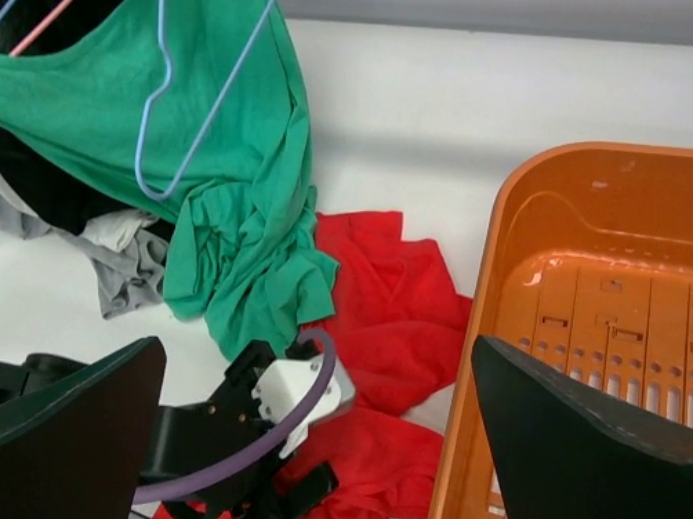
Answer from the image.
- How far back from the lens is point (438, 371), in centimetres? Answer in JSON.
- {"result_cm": 52.3}
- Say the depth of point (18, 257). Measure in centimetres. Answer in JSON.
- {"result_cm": 70.3}
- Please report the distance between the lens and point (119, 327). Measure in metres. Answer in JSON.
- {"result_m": 0.621}
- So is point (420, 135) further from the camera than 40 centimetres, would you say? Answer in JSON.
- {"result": true}
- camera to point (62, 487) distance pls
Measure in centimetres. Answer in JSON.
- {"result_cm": 9.0}
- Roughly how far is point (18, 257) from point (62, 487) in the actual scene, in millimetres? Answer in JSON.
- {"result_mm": 729}
